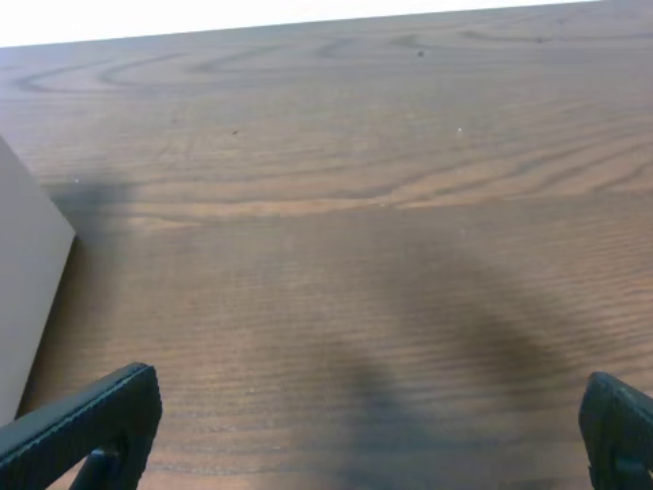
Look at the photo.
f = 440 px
Question: Camera-to-surface at [343, 193] range? (Unit: centimeters) Number only.
Answer: 32.8

Question: closer to camera: the surface at [83, 270] or the surface at [505, 315]?
Answer: surface at [505, 315]

Question: Estimate how far the surface at [55, 429] lies from the surface at [493, 362] in the physical scene. (Unit: centimeters) Number only.
Answer: 20.5

